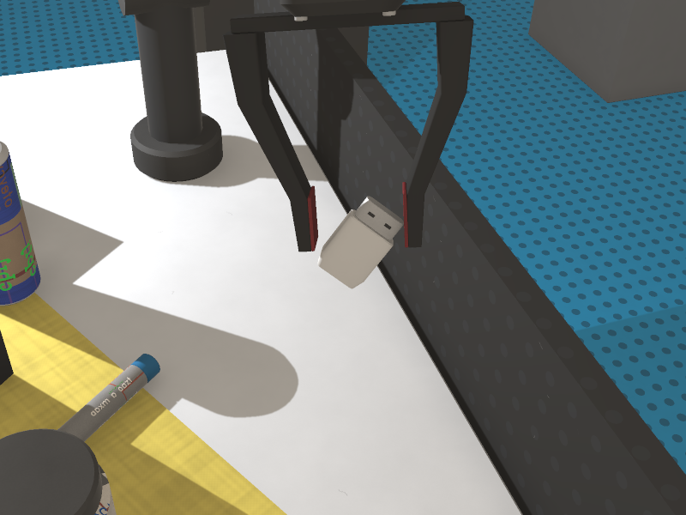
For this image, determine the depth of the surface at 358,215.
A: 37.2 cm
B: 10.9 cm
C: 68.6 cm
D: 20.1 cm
A
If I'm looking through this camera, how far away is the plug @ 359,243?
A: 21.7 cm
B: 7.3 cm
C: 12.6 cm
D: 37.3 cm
D
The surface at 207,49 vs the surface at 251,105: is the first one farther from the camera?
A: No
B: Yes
B
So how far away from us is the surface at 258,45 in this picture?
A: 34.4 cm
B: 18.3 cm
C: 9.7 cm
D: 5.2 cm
A
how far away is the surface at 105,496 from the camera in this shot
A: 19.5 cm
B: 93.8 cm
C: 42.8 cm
C
